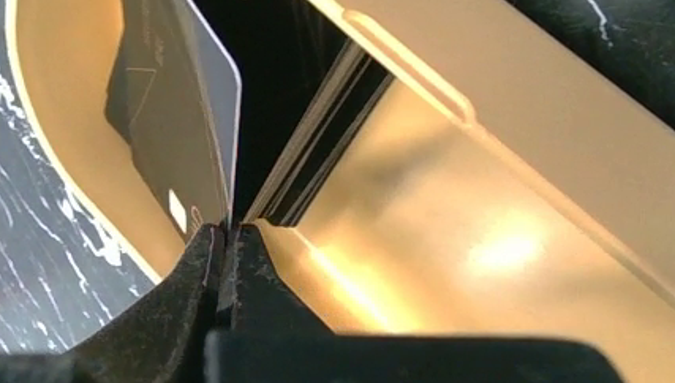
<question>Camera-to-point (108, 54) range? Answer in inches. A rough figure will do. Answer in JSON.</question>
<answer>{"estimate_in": 7}</answer>
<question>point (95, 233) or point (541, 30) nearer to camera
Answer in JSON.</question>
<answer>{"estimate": "point (541, 30)"}</answer>
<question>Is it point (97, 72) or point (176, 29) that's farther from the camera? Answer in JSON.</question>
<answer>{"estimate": "point (97, 72)"}</answer>
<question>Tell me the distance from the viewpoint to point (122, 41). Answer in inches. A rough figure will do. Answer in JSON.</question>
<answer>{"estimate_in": 7}</answer>
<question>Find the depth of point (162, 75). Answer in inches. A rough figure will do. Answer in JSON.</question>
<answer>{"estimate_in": 6}</answer>
